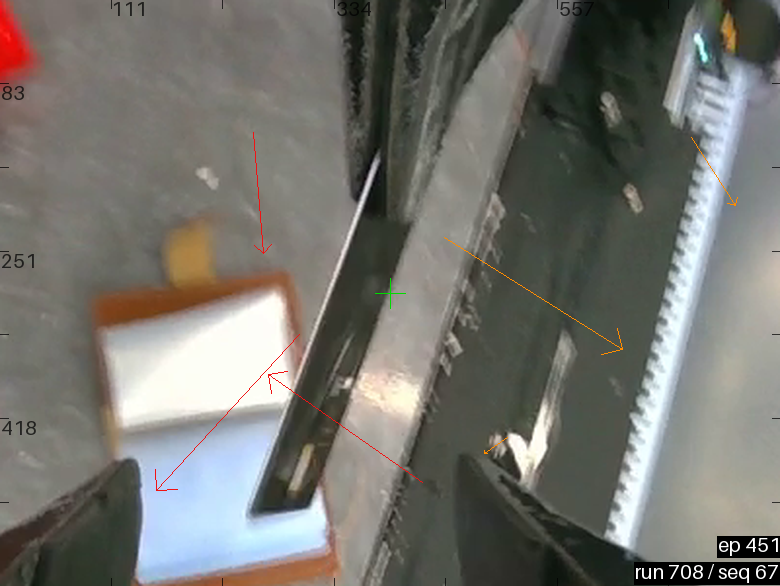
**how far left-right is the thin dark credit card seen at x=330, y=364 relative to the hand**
Right: 0.7 cm.

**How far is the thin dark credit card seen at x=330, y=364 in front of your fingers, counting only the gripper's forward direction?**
2.0 cm.

